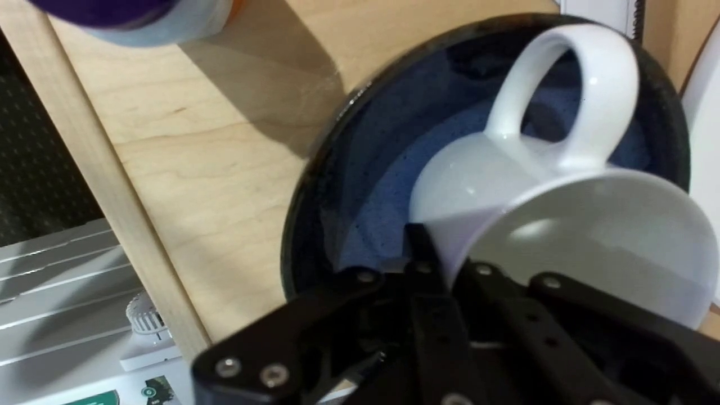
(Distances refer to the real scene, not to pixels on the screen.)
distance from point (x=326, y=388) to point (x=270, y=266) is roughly 5.9 inches
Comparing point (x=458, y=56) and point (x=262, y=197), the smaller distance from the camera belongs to point (x=458, y=56).
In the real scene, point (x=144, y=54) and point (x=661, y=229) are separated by 9.1 inches, point to point.
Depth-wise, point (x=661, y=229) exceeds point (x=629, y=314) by 2.1 inches.
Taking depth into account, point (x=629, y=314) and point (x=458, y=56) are 4.5 inches apart.
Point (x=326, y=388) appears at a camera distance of 4.1 inches.
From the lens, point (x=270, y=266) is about 9.8 inches away.
